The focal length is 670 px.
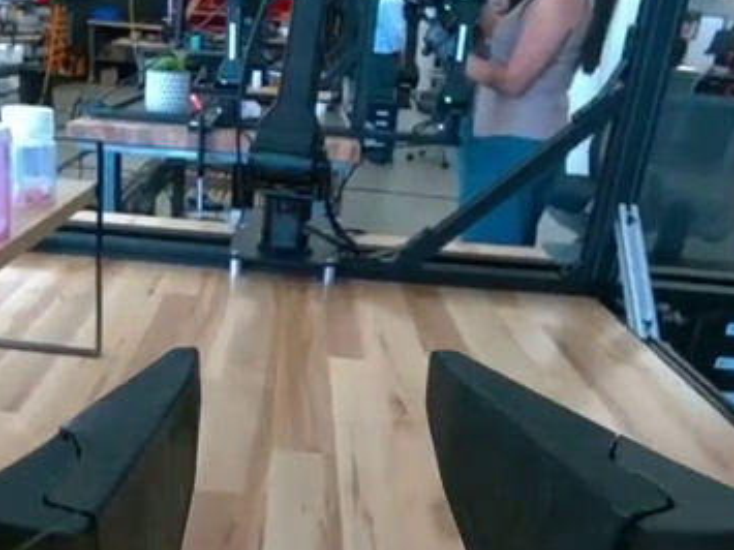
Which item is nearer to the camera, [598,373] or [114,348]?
[114,348]

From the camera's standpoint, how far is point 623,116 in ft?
2.406

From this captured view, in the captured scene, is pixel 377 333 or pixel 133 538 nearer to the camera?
pixel 133 538

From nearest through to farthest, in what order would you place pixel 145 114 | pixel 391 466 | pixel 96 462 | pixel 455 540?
1. pixel 96 462
2. pixel 455 540
3. pixel 391 466
4. pixel 145 114

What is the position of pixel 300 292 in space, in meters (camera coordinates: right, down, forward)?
(-0.073, 0.019, 0.715)

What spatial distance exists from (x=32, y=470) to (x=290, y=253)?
704mm

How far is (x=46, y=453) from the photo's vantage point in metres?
0.065

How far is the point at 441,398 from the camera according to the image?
10.3cm

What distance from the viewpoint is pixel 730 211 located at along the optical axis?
2.245m

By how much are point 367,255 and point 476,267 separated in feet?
0.425

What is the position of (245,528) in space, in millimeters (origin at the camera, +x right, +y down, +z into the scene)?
(-68, 141, 367)

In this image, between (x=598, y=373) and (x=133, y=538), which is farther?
(x=598, y=373)

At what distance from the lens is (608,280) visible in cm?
79.4

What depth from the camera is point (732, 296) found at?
812 mm

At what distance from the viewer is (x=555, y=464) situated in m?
0.074

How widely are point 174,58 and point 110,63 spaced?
8.983 feet

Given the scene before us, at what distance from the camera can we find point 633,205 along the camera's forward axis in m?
0.765

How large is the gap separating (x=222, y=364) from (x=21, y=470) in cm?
48.8

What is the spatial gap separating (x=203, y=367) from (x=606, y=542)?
0.495 meters

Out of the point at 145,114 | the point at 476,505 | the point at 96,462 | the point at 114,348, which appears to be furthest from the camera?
the point at 145,114

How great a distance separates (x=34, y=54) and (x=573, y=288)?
4.433 meters

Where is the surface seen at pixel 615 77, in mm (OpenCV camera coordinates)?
(253, -205, 735)

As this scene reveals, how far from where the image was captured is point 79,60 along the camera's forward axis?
4.274 meters
